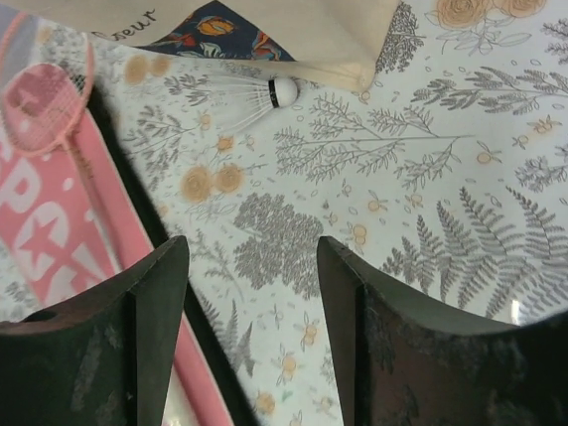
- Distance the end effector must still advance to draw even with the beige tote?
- 171 mm.
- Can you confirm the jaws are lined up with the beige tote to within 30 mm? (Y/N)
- N.
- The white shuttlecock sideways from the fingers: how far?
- Left: 5 mm.
